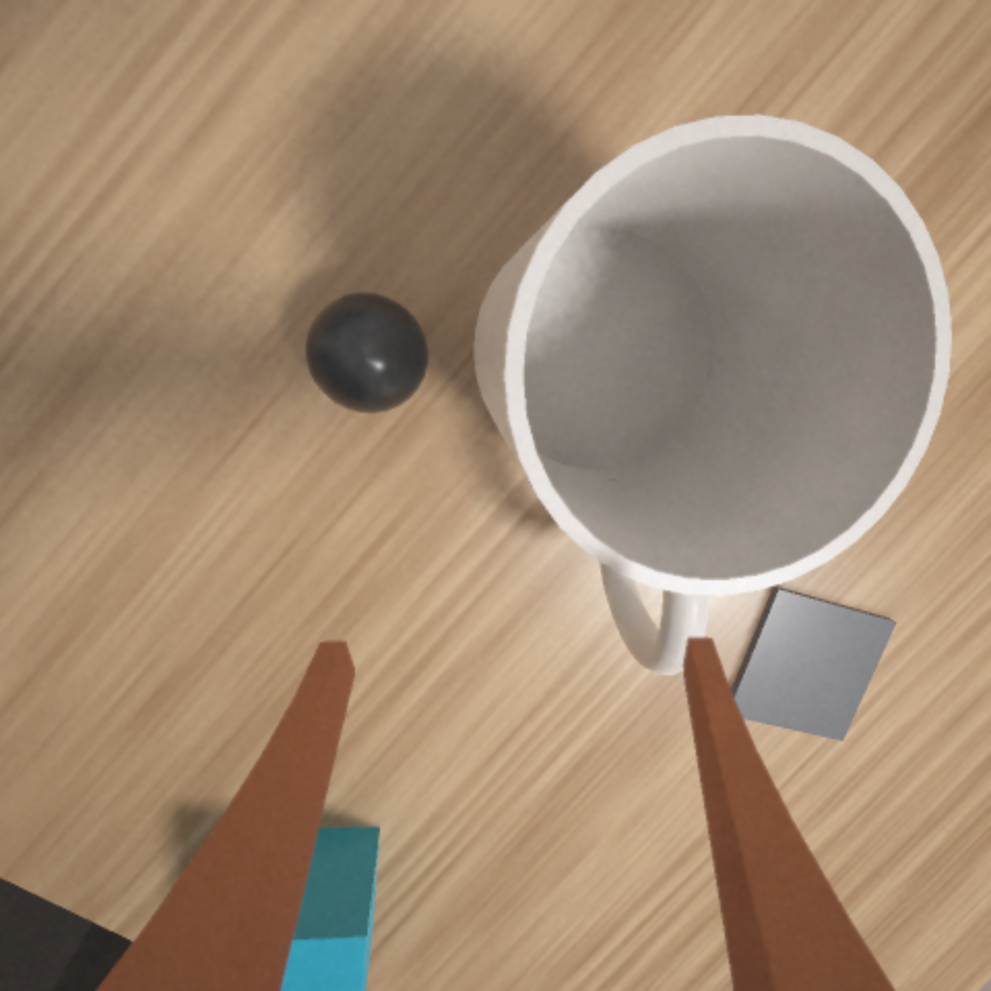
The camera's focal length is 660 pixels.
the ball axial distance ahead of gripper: 91 mm
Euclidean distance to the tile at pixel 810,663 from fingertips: 185 mm
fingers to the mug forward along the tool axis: 126 mm
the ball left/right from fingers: left: 43 mm
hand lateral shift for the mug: right: 60 mm
